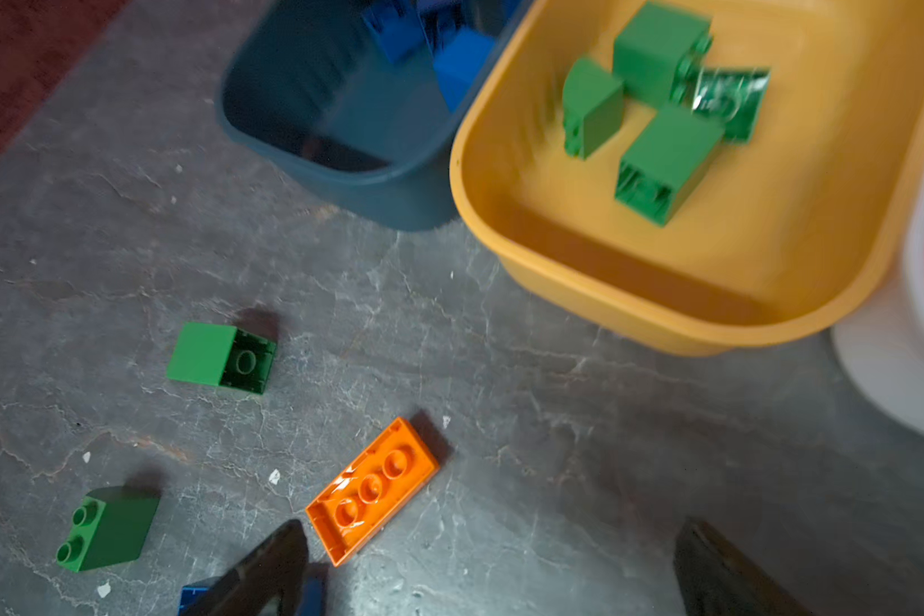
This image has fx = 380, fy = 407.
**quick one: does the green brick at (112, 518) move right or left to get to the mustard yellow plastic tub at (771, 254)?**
Right.

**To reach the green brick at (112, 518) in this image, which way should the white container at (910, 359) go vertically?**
Down.

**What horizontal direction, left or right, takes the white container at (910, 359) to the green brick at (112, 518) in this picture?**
Left.

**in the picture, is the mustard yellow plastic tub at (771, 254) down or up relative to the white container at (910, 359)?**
Up.

